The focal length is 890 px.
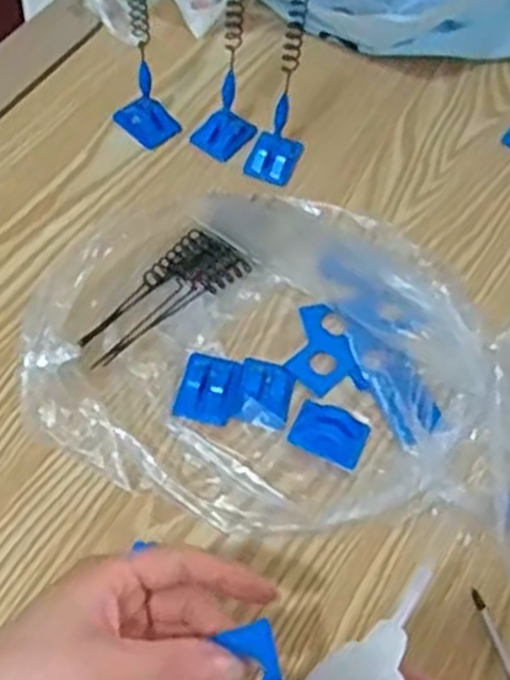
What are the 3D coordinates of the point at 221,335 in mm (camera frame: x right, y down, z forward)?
(-22, -3, 578)

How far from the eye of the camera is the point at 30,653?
356 mm

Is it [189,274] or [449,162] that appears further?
[449,162]

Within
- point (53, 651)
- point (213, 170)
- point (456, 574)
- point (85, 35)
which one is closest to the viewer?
point (53, 651)

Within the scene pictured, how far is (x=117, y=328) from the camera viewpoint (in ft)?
1.84

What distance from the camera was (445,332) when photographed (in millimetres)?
557

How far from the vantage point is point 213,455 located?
0.53 m

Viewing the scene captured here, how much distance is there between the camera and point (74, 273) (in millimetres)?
514

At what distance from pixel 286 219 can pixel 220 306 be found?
0.09 metres

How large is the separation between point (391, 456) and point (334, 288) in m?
0.13

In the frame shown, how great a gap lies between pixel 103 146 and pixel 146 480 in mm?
275

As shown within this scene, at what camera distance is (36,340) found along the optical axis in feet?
1.64

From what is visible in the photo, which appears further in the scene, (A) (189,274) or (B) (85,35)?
(B) (85,35)

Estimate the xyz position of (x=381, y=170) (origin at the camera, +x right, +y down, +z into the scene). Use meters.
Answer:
(0.096, -0.128, 0.681)

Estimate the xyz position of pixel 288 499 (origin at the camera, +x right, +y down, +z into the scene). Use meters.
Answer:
(0.019, 0.093, 0.519)

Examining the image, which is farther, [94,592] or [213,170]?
[213,170]

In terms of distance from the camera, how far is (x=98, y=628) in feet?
1.18

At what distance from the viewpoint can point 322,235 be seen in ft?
2.05

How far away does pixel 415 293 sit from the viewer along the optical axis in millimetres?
561

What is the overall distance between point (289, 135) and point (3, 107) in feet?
0.72

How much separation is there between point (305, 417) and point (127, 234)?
6.69 inches

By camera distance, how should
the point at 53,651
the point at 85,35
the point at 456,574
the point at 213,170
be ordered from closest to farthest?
the point at 53,651
the point at 456,574
the point at 213,170
the point at 85,35
